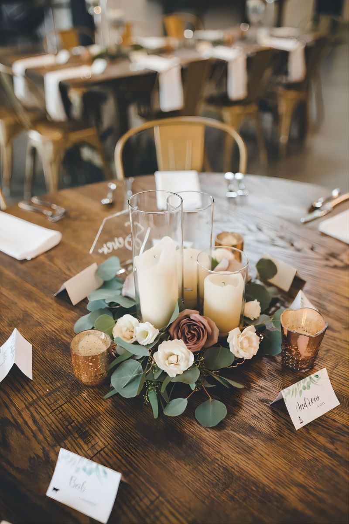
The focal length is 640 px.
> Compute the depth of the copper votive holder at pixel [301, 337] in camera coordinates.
91.9 centimetres
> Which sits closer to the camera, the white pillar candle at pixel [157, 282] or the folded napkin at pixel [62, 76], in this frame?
the white pillar candle
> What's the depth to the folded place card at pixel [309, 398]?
89.9 centimetres
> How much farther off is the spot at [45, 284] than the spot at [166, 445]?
32.0 centimetres
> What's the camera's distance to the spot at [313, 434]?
87.1 centimetres
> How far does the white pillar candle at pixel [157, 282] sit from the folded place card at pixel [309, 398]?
27.0 centimetres
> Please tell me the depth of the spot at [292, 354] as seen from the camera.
94.6 centimetres
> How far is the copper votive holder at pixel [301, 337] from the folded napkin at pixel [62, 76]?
201.0 centimetres
